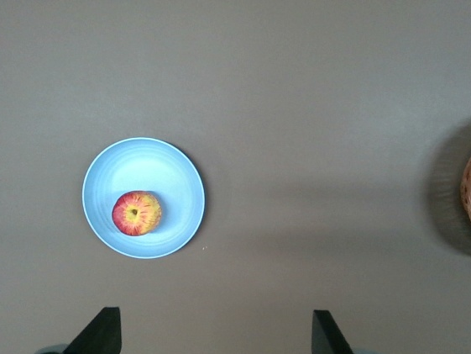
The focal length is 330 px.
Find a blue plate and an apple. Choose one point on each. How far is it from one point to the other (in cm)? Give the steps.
Blue plate: pixel (138, 163), depth ≈ 53.7 cm
Apple: pixel (137, 212), depth ≈ 49.6 cm
Difference across the image ≈ 8.0 cm
Depth difference = 53.7 - 49.6 = 4.1 cm
Straight-line distance = sqrt(difference across the image^2 + depth difference^2) = sqrt(8.0^2 + 4.1^2) = 9.0 cm
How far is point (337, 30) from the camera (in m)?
0.51
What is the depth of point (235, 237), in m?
0.56
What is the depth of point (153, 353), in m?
0.60
